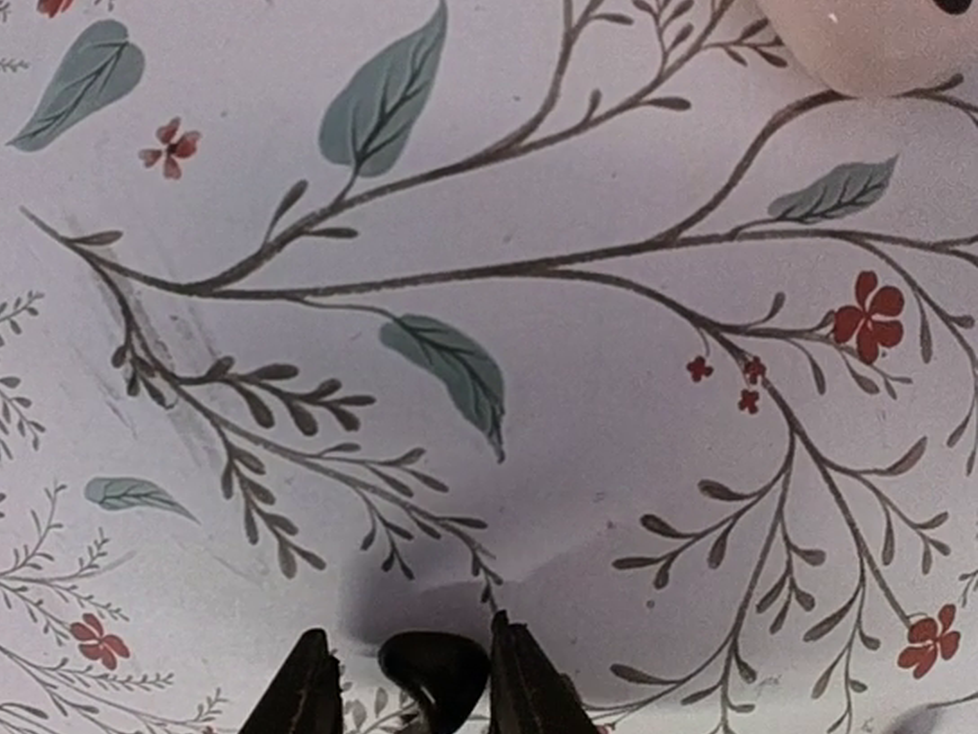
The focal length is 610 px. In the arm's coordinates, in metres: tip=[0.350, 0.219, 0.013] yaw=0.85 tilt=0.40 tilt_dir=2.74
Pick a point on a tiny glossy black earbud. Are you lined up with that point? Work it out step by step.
Tiny glossy black earbud: pixel (441, 670)
Where the gripper would land: (416, 637)
Offset right in the image ≈ 0.004 m
Offset up in the image ≈ -0.006 m
Image right, in the arm's axes = (cos(yaw), sin(yaw)) = (cos(0.85), sin(0.85)) = (0.660, 0.751)
Image up, in the arm's axes = (-sin(yaw), cos(yaw)) = (-0.751, 0.660)
Move = offset right × image right + offset up × image up = 0.004 × (0.660, 0.751) + (-0.006) × (-0.751, 0.660) = (0.007, -0.001) m
Goal = tip + move = (0.350, 0.219) + (0.007, -0.001) = (0.357, 0.218) m
Length of the move = √(0.007² + (-0.001)²) = 0.007 m
Lined up (within 0.02 m)? 0.007 < 0.02, so yes
